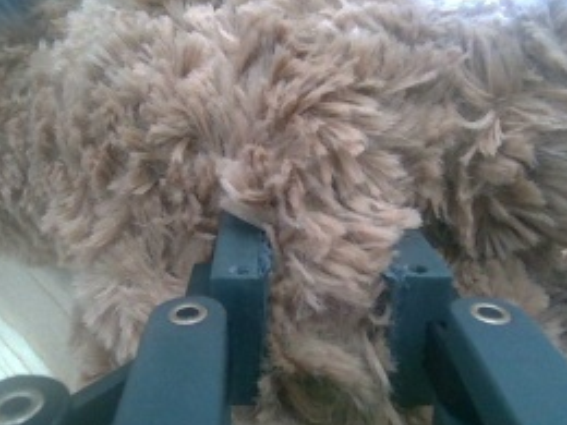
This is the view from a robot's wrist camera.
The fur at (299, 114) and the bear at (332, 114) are 0.6 cm apart.
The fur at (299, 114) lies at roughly 8.9 cm from the camera.
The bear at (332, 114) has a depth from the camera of 8.8 cm.
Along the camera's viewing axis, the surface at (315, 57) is 9.0 cm out.
